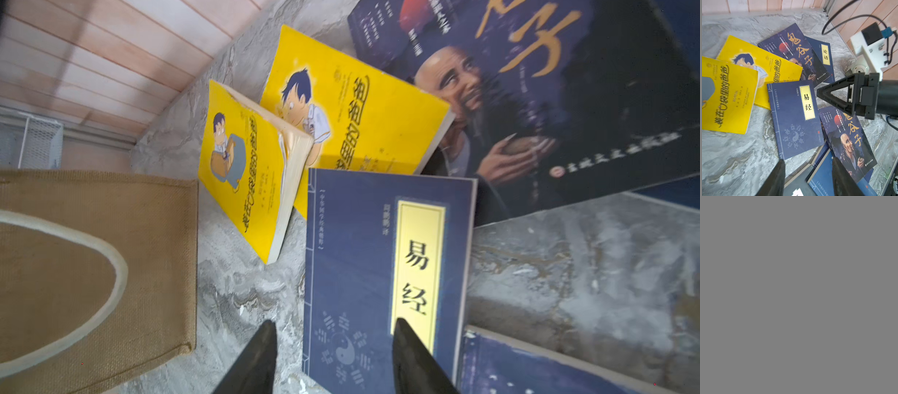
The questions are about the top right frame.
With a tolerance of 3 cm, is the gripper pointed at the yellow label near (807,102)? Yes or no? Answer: No.
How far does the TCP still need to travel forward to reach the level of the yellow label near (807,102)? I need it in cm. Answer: 22.1 cm.
